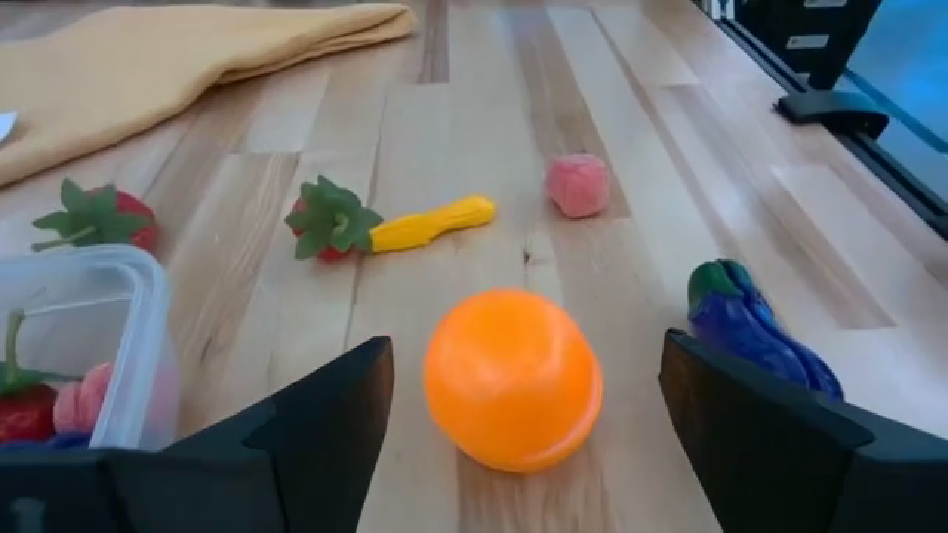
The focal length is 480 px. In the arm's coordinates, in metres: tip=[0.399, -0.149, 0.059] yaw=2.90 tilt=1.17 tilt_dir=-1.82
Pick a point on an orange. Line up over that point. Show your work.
Orange: pixel (511, 364)
Where the gripper would land: (516, 412)
Error right in the image ≈ 0.000 m
Error up in the image ≈ 0.010 m
Image right, in the arm's axes = (cos(yaw), sin(yaw)) = (cos(2.90), sin(2.90)) = (-0.971, 0.239)
Image up, in the arm's axes = (-sin(yaw), cos(yaw)) = (-0.239, -0.971)
Move = error right · image right + error up · image up = 0.000 · (-0.971, 0.239) + 0.010 · (-0.239, -0.971) = (-0.002, -0.010) m
Target = tip + move = (0.399, -0.149) + (-0.002, -0.010) = (0.397, -0.159) m
Distance to move = √((-0.002)² + (-0.010)²) = 0.010 m
Lined up to begin with (within 0.02 m)? 0.010 < 0.02, so yes
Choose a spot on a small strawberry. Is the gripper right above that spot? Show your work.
Small strawberry: pixel (107, 216)
Where the gripper would land: (516, 412)
Error right in the image ≈ -0.171 m
Error up in the image ≈ 0.099 m
Image right, in the arm's axes = (cos(yaw), sin(yaw)) = (cos(2.90), sin(2.90)) = (-0.971, 0.239)
Image up, in the arm's axes = (-sin(yaw), cos(yaw)) = (-0.239, -0.971)
Move = error right · image right + error up · image up = -0.171 · (-0.971, 0.239) + 0.099 · (-0.239, -0.971) = (0.142, -0.137) m
Target = tip + move = (0.399, -0.149) + (0.142, -0.137) = (0.541, -0.286) m
Distance to move = √(0.142² + (-0.137)²) = 0.197 m
Lined up (within 0.02 m)? 0.197 ≥ 0.02, so no
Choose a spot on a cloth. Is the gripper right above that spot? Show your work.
Cloth: pixel (107, 76)
Where the gripper would land: (516, 412)
Error right in the image ≈ -0.267 m
Error up in the image ≈ 0.263 m
Image right, in the arm's axes = (cos(yaw), sin(yaw)) = (cos(2.90), sin(2.90)) = (-0.971, 0.239)
Image up, in the arm's axes = (-sin(yaw), cos(yaw)) = (-0.239, -0.971)
Move = error right · image right + error up · image up = -0.267 · (-0.971, 0.239) + 0.263 · (-0.239, -0.971) = (0.196, -0.319) m
Target = tip + move = (0.399, -0.149) + (0.196, -0.319) = (0.595, -0.468) m
Distance to move = √(0.196² + (-0.319)²) = 0.374 m
Lined up (within 0.02 m)? 0.374 ≥ 0.02, so no
